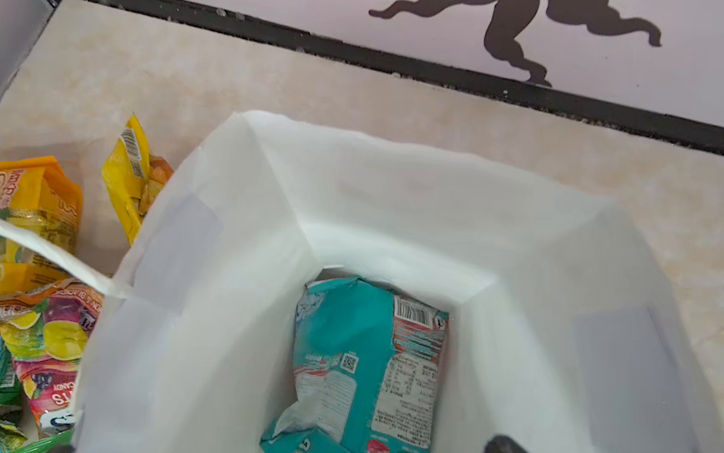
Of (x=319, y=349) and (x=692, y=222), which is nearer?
(x=319, y=349)

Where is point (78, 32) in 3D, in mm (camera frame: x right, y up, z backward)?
(-364, 235, -473)

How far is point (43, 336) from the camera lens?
301mm

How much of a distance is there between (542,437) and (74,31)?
0.614 meters

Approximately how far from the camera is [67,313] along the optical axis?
0.963 ft

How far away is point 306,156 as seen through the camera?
0.519ft

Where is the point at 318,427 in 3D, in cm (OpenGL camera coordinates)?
(-3.7, -14.7, -32.7)

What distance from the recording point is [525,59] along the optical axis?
0.460 meters

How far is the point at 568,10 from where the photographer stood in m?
0.411

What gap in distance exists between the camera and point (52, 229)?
35.4 cm

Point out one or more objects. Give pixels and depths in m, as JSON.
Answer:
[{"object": "teal snack packet", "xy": [365, 380], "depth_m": 0.332}]

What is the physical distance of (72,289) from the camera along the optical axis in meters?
0.301

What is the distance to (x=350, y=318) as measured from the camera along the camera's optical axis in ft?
1.097

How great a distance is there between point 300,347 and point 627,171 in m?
0.331

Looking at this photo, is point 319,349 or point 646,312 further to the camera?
point 319,349

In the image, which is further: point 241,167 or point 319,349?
point 319,349

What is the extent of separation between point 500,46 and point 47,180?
0.468 m

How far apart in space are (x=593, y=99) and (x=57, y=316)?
54.0 centimetres
